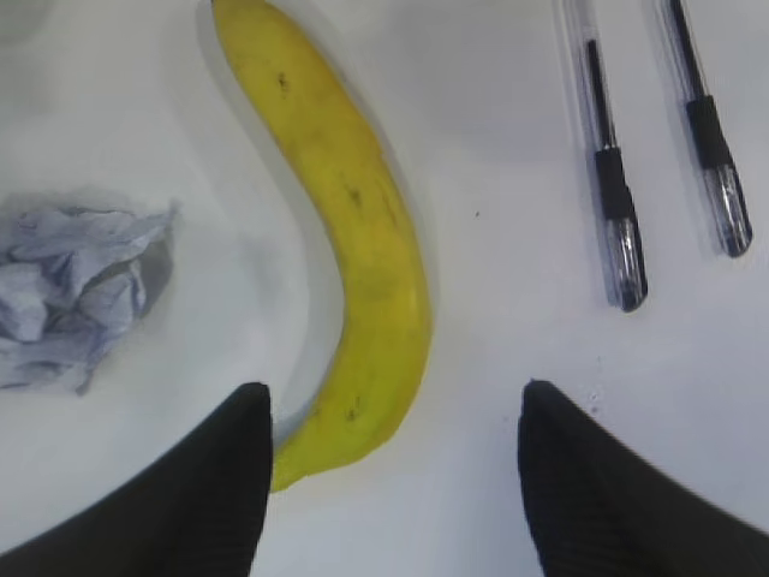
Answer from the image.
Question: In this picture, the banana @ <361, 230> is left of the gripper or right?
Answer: The banana @ <361, 230>? left.

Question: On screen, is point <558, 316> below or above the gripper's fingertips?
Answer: In the picture, point <558, 316> is above the gripper's fingertips.

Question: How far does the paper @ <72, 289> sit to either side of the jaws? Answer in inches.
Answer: Probably 4.5 in left.

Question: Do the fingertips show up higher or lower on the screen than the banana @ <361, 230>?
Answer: The fingertips are lower in the picture.

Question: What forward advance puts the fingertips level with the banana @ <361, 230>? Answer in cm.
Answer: Around 10.0 cm forward.

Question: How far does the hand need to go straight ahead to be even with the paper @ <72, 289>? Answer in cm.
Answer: Approx. 9.5 cm.

